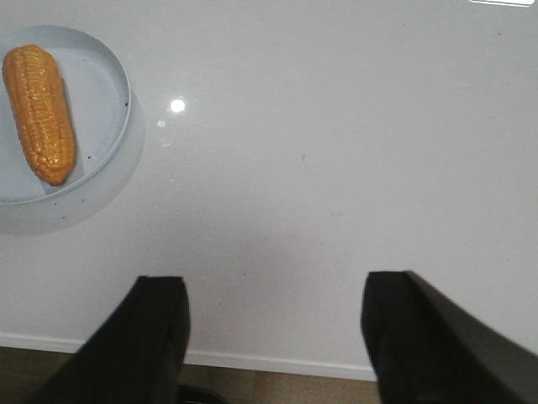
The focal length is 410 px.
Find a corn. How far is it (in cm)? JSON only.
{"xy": [30, 71], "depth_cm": 36.0}
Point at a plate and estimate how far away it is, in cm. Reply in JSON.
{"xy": [96, 82], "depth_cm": 40.8}
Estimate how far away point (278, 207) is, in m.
0.367
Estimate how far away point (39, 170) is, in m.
0.346
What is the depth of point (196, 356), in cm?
32.5
